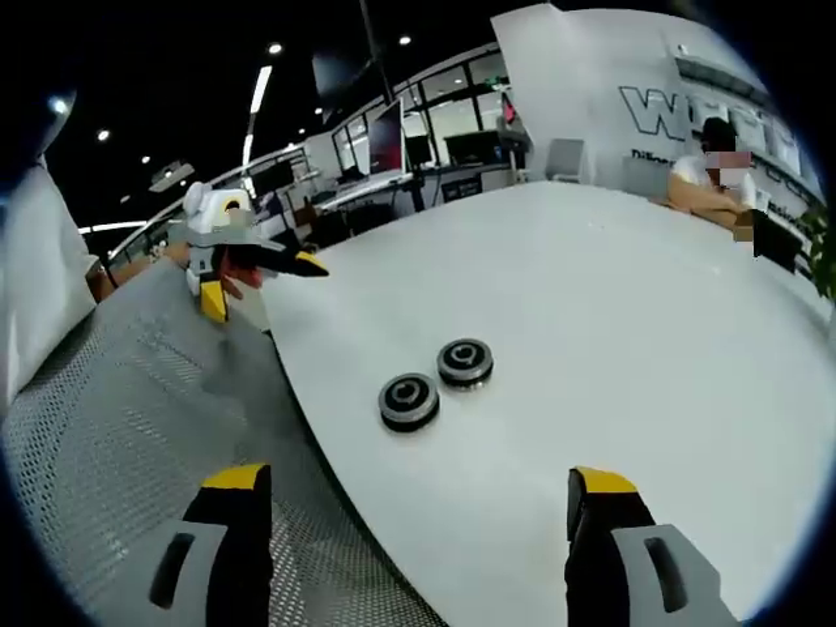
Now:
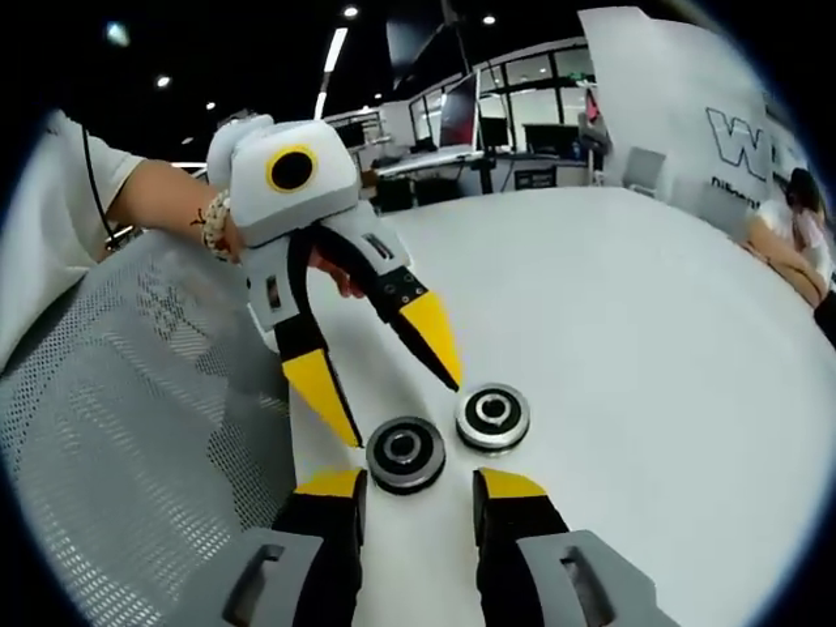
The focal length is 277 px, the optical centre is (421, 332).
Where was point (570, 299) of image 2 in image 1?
[505, 278]
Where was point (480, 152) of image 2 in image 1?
[409, 173]
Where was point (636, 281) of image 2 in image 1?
[560, 254]
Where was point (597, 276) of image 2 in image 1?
[526, 257]
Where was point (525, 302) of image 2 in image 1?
[470, 287]
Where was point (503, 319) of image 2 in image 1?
[455, 302]
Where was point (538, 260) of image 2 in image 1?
[475, 255]
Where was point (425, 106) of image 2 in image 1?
[347, 135]
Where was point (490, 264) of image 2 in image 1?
[435, 266]
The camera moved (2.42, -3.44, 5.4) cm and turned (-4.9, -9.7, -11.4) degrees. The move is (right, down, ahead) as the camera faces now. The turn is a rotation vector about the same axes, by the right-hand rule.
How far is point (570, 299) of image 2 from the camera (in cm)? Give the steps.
Match in image 1: (505, 278)
Lens distortion: too large to triangulate
Depth ≈ 24.6 cm
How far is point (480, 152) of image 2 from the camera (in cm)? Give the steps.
Match in image 1: (409, 173)
Lens distortion: too large to triangulate
Depth ≈ 57.3 cm
